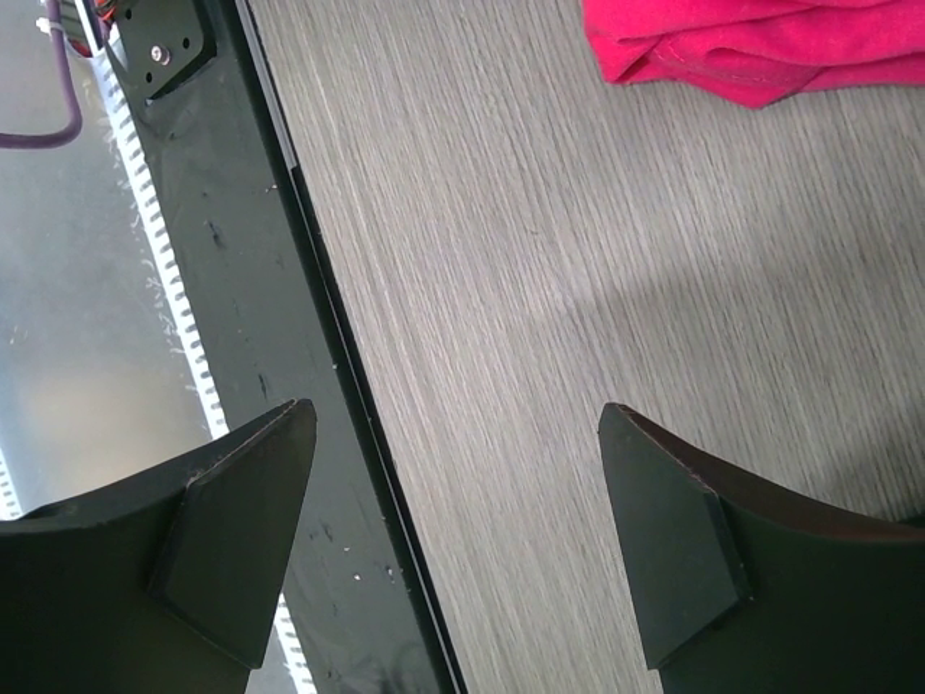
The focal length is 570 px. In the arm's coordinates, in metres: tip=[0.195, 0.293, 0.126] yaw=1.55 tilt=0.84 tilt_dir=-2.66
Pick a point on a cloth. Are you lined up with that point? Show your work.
Cloth: pixel (749, 51)
Spot straight below the gripper: (582, 350)
Error right in the picture ~ 0.061 m
Error up in the picture ~ 0.101 m
Picture right, in the arm's axes = (cos(yaw), sin(yaw)) = (cos(1.55), sin(1.55)) = (0.021, 1.000)
Picture up, in the arm's axes = (-sin(yaw), cos(yaw)) = (-1.000, 0.021)
Move = error right * picture right + error up * picture up = 0.061 * (0.021, 1.000) + 0.101 * (-1.000, 0.021) = (-0.100, 0.063) m
Target = tip + move = (0.195, 0.293) + (-0.100, 0.063) = (0.095, 0.356) m
Distance to move = sqrt((-0.100)**2 + 0.063**2) = 0.118 m
Lined up (within 0.02 m)? 0.118 >= 0.02, so no
